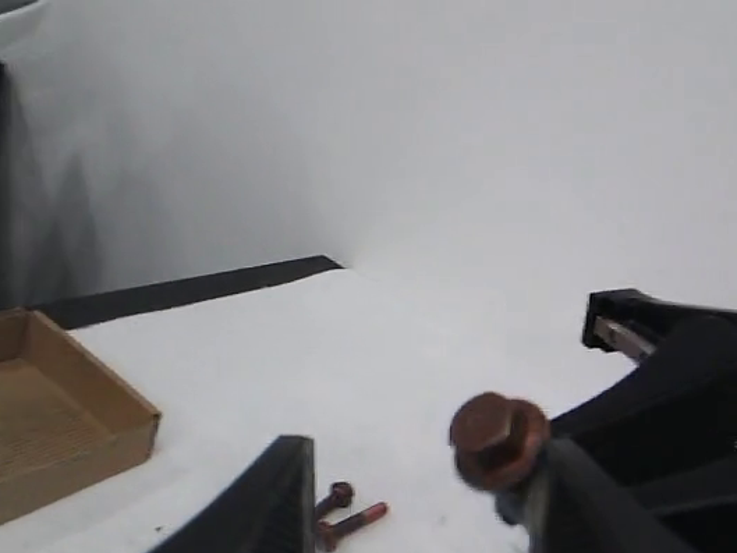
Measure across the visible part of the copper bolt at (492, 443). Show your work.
True size ≈ 1.9 cm
Endpoints: (471, 483), (516, 399)
Apparent size = √((516 - 471)² + (483 - 399)²) = 95 px
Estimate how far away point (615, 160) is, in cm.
68.4
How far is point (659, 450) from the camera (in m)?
0.160
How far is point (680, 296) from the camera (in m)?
0.677
